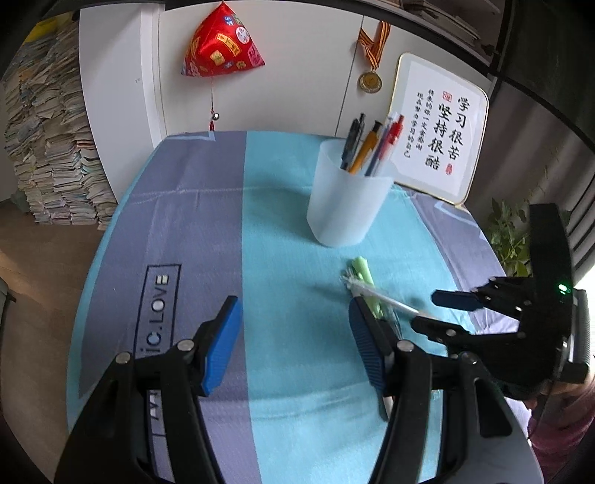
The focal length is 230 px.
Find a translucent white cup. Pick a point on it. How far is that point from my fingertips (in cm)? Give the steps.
Where the fingertips would meet: at (298, 302), depth ≈ 13.1 cm
Translucent white cup: at (346, 202), depth ≈ 19.6 cm
Forward = object depth - fingertip depth = 19.6 - 13.1 = 6.5 cm
Right of the fingertips ≈ 4.2 cm
Down from the fingertips ≈ -7.1 cm
Straight-line distance = √(forward² + right² + down²) = √(6.5² + 4.2² + (-7.1)²) = 10.5 cm
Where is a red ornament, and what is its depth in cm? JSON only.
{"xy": [228, 53], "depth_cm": 32.5}
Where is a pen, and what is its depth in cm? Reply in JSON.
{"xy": [348, 152], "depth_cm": 21.1}
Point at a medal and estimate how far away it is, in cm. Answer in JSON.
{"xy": [370, 83], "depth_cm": 49.0}
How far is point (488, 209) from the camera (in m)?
0.621
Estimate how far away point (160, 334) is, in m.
0.157
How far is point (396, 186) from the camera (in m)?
0.345
